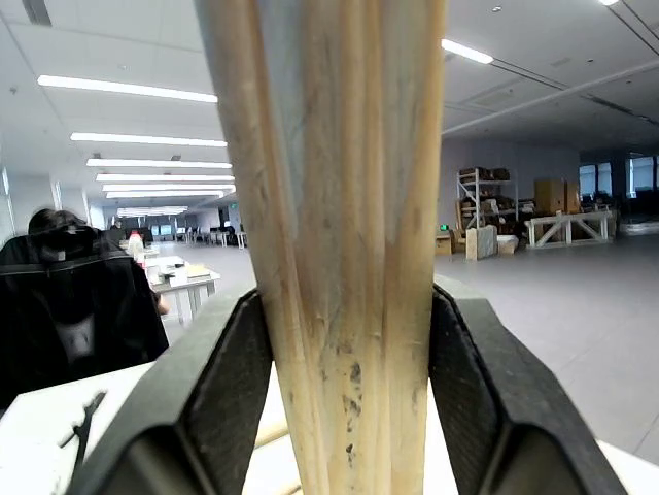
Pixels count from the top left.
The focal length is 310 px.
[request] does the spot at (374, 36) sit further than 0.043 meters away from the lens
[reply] yes
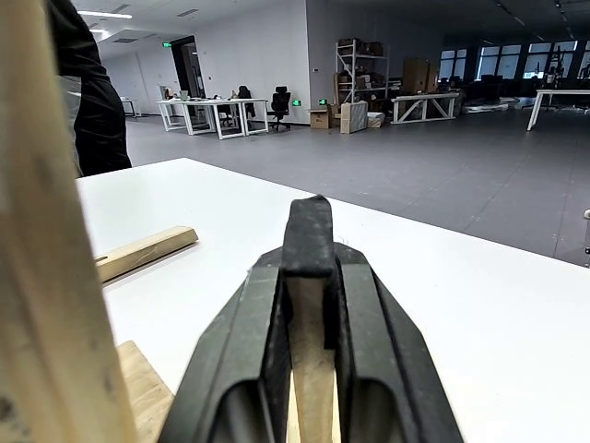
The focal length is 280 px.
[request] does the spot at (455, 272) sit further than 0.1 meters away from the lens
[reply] yes
